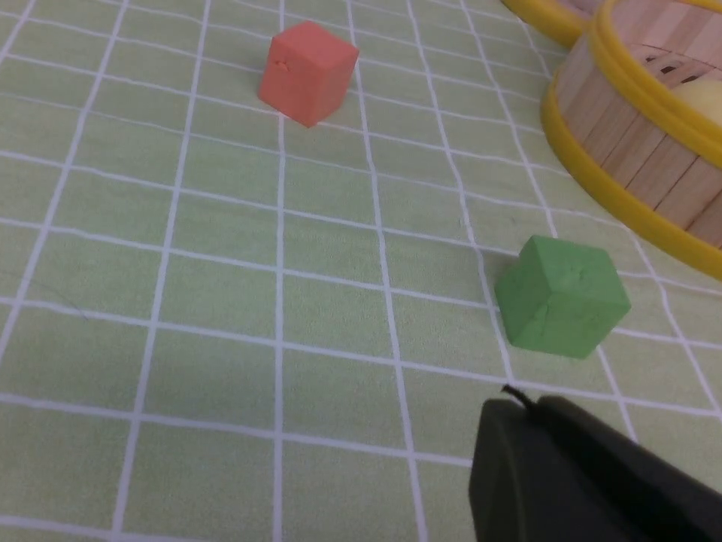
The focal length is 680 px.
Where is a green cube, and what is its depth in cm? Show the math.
Location: (559, 290)
Edges: (552, 353), (573, 242)
Span in pixels = sqrt((573 - 552)**2 + (353 - 242)**2) = 113 px
Physical span ~ 4.7 cm
Depth = focal length * physical span / span in pixels = 680 * 4.7 / 113 = 28.3 cm
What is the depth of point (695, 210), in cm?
34.3
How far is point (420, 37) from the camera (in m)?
0.468
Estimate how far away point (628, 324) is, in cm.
31.2
